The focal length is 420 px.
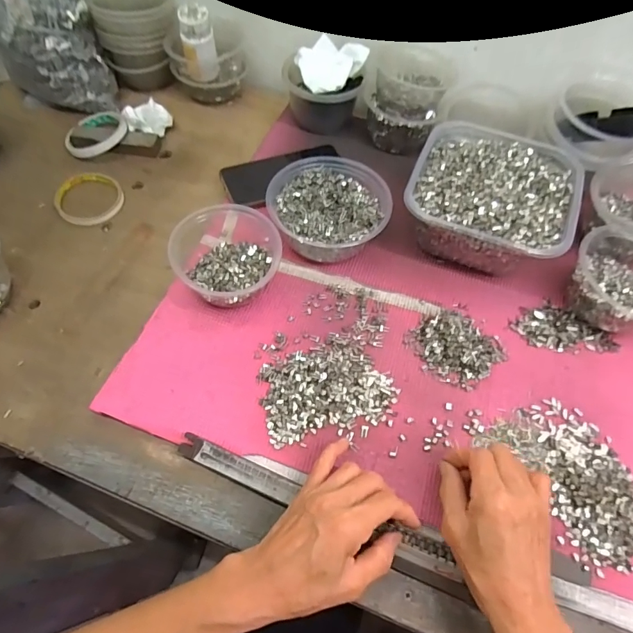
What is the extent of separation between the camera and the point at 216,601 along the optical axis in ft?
0.921

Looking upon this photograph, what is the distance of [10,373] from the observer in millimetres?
418

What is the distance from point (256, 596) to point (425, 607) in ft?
0.484

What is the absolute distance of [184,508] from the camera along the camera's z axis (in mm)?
361

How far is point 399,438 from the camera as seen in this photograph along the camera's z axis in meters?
0.395

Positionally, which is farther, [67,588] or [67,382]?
[67,588]

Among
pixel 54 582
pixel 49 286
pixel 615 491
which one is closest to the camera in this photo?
pixel 615 491

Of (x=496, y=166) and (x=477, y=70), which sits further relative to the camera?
(x=477, y=70)

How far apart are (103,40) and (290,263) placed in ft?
1.466

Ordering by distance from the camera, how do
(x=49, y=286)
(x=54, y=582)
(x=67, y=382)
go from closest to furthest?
(x=67, y=382)
(x=49, y=286)
(x=54, y=582)

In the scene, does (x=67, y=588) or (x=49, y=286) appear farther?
(x=67, y=588)

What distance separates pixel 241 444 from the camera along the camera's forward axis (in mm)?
381

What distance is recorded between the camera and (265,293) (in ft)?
1.562

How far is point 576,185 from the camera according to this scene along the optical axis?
1.566 ft

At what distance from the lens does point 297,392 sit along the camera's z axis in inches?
16.02

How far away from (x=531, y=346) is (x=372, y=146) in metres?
0.347

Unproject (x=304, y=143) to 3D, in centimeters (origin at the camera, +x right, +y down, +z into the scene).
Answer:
(-1.8, -24.3, 61.4)

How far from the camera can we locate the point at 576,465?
0.382 m

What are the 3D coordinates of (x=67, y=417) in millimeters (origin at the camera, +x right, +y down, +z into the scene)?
(-242, 98, 396)

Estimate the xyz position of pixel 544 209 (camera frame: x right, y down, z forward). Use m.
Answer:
(0.243, -0.113, 0.470)

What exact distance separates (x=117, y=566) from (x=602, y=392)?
0.757 meters

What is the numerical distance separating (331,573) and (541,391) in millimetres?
279

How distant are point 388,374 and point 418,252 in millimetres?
170
